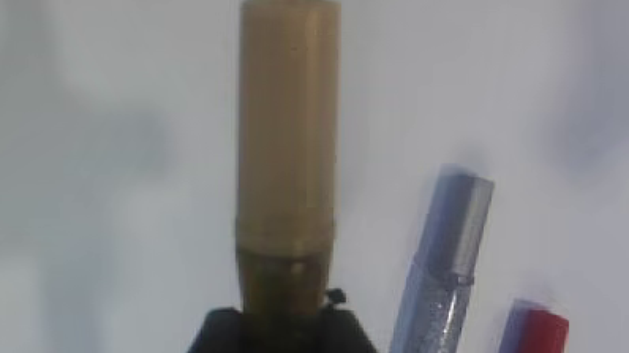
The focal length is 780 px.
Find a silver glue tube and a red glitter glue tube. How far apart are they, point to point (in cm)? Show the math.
Silver glue tube: pixel (440, 284), depth ≈ 24.4 cm
Red glitter glue tube: pixel (544, 331), depth ≈ 24.2 cm
Difference in the image plane ≈ 3.5 cm
Depth difference = 24.4 - 24.2 = 0.2 cm
Distance = √(difference in the image plane² + depth difference²) = √(3.5² + 0.2²) = 3.5 cm
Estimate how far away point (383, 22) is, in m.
0.24
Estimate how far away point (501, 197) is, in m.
0.25
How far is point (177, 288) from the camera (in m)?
0.23
